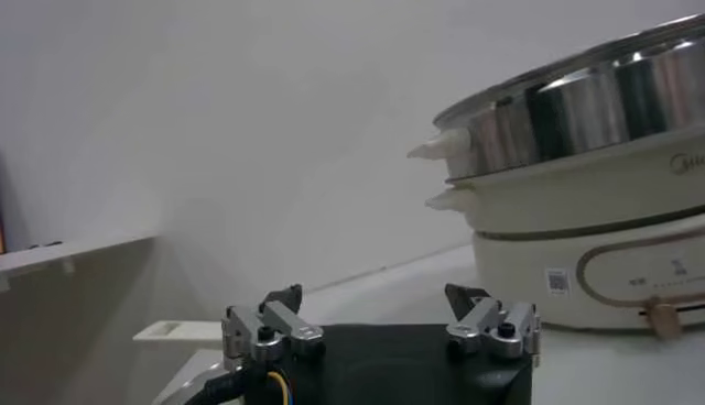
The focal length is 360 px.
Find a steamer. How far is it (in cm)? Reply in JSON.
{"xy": [584, 111], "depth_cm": 27.0}
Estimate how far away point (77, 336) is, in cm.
70.7
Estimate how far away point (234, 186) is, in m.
0.712
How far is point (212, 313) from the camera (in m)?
0.723
